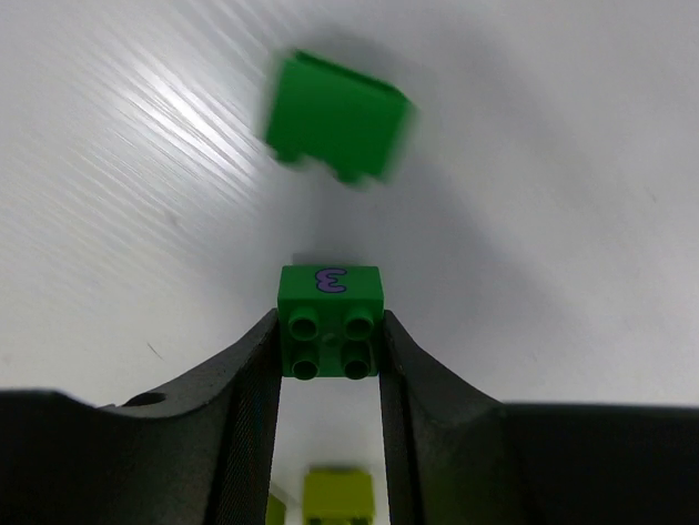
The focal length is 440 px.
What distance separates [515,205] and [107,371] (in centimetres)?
16.3

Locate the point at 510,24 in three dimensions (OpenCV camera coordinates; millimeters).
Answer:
(43, -64, 116)

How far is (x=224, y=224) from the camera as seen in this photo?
140 millimetres

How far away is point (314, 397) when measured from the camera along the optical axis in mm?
179

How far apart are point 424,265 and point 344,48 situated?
2.88 inches

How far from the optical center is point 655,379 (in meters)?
0.182

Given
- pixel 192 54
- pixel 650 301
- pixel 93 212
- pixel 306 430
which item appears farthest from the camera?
pixel 306 430

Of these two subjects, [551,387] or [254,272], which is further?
[551,387]

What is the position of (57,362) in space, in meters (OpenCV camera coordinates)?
(-0.112, 0.038, 0.165)

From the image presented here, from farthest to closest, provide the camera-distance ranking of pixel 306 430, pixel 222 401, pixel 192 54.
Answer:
pixel 306 430, pixel 192 54, pixel 222 401

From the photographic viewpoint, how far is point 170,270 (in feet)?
0.485

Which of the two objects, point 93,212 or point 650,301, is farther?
point 650,301

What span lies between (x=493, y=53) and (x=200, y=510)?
0.414ft

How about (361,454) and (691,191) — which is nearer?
(691,191)

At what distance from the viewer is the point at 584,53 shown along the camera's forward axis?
120mm

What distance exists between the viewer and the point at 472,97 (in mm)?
124

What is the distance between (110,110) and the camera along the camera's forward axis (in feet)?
0.401

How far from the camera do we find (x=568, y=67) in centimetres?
12.1

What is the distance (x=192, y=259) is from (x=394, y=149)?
0.082m

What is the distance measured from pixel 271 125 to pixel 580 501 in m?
0.089

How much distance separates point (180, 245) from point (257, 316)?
1.46 inches

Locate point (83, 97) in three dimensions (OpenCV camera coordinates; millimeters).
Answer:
(-74, -46, 120)

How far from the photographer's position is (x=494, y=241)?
147 mm
